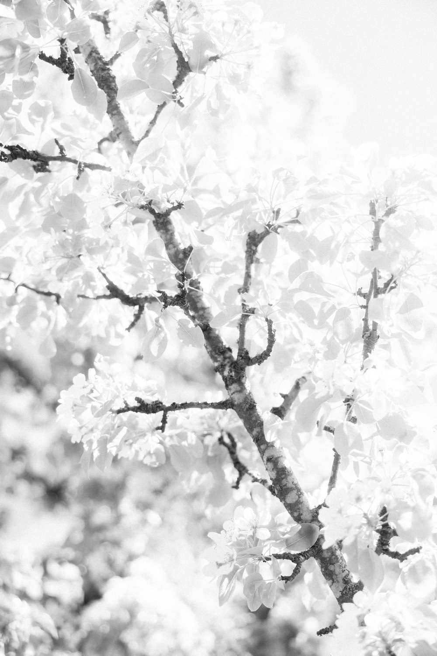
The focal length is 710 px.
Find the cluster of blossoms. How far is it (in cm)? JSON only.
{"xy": [255, 554], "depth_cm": 69.7}
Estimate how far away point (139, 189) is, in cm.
75.5
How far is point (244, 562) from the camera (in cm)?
69.6
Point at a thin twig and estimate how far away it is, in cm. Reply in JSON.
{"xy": [247, 281], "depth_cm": 79.0}
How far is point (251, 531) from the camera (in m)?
0.739
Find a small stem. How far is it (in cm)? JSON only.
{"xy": [289, 398], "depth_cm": 83.6}
